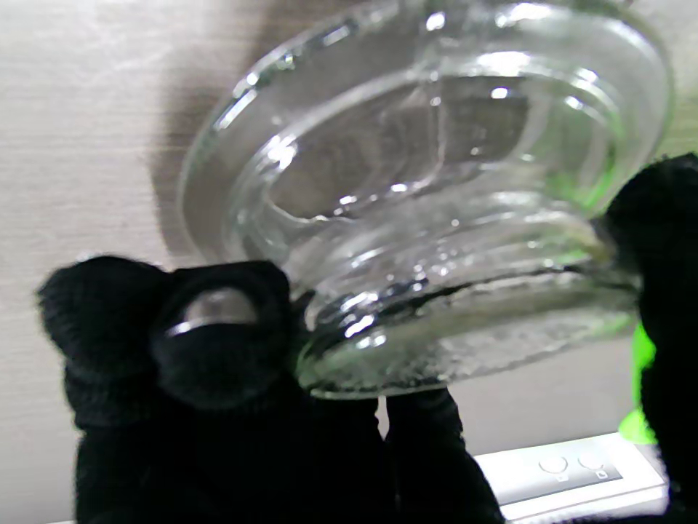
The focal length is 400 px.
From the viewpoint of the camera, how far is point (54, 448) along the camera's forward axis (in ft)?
0.70

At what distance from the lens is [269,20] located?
2.83 inches

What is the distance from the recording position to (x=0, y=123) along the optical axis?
0.08m

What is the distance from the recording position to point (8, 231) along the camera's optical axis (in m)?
0.10

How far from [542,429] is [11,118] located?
440mm

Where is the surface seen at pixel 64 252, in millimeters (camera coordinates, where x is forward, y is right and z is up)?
(106, -80, 3)

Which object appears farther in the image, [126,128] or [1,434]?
[1,434]

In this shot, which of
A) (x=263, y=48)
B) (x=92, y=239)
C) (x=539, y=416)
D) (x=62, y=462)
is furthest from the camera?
(x=539, y=416)

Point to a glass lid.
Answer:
[429, 217]

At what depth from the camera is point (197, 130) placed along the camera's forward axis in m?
0.08

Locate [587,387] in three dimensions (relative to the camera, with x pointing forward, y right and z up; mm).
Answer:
(306, 175, -93)

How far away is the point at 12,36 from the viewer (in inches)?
2.59

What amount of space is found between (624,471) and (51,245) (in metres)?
0.55

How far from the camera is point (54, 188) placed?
3.56 inches

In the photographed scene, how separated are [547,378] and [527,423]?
0.11m

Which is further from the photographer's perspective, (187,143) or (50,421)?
(50,421)

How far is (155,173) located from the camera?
0.304ft
